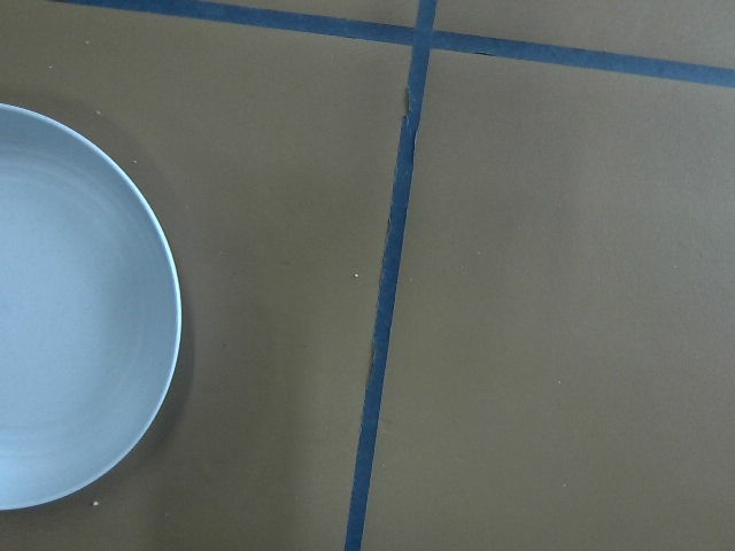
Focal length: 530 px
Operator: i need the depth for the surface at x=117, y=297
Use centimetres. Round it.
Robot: About 30 centimetres from the camera.
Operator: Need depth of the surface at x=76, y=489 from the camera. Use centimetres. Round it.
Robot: The camera is 29 centimetres from the surface at x=76, y=489.
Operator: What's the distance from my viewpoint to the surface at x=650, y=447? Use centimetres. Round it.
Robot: Approximately 32 centimetres.
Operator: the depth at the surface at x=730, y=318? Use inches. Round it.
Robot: 12 inches from the camera.
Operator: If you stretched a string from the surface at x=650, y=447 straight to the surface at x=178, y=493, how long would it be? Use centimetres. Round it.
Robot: Estimated: 29 centimetres.
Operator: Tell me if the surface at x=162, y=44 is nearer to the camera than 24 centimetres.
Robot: no
